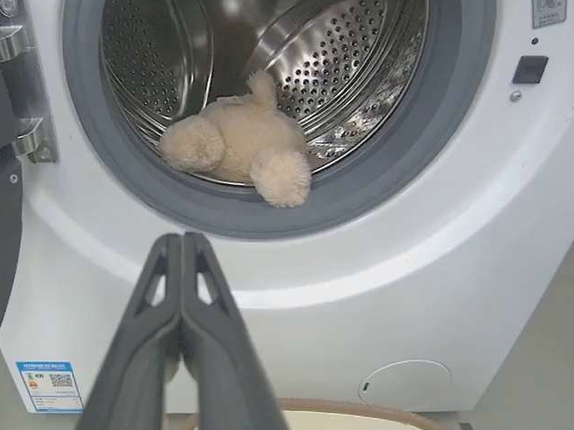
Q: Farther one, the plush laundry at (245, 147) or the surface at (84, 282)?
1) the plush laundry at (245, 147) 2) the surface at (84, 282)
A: 1
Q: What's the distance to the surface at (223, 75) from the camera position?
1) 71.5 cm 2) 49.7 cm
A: 1
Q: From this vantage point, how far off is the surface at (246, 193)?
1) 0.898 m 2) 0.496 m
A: 2
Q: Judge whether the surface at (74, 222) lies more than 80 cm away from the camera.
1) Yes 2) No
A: 2
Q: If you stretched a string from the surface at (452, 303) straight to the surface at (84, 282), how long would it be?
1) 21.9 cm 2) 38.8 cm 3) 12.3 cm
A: 2
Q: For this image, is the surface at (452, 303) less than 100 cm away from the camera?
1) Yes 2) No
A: 1
